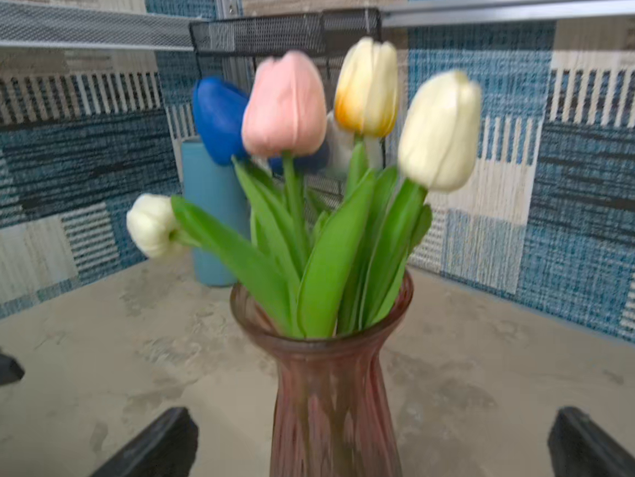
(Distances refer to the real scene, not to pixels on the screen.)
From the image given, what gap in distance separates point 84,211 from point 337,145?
0.67 metres

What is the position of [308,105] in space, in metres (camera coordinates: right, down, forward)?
(-0.003, -0.054, 0.162)

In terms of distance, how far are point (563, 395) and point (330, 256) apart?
1.219ft

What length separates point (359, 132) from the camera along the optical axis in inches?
7.28

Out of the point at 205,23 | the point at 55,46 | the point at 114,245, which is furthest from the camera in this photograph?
the point at 114,245

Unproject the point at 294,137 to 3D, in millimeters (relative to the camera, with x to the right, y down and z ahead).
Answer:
(-9, -41, 162)

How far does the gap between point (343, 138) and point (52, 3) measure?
660 mm

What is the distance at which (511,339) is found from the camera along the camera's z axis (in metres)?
0.46

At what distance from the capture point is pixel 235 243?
20.6 cm

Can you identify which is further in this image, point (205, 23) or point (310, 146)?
point (205, 23)

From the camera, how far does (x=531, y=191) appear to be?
49.8cm

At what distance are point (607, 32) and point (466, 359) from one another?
1.307 feet

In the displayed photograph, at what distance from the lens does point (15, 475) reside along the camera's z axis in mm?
392

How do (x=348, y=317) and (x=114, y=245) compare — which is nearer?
(x=348, y=317)

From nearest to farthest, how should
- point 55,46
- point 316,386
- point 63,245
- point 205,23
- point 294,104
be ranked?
point 294,104 < point 316,386 < point 55,46 < point 205,23 < point 63,245

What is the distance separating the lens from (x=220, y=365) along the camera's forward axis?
488 mm

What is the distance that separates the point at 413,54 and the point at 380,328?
1.663ft

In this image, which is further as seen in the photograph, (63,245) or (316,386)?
(63,245)

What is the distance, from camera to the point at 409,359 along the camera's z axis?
1.497 feet

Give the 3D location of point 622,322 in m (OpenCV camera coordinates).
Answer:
(0.420, 0.109, 0.462)

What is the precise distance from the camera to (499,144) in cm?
51.1

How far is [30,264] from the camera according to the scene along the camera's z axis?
0.70 metres

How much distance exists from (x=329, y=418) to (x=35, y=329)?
1.815 ft
